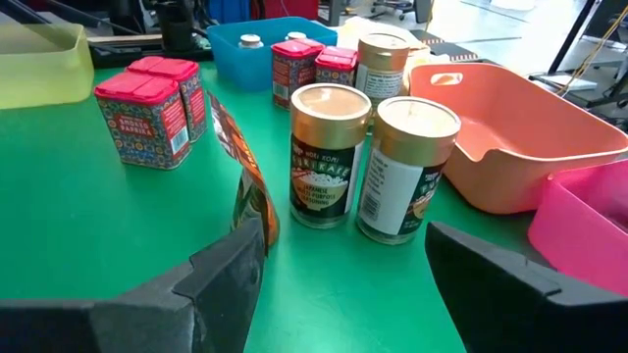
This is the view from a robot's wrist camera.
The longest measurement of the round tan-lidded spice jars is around 0.119 metres.
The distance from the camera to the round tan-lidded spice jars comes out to 0.220 metres.
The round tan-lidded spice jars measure 0.051 metres across.
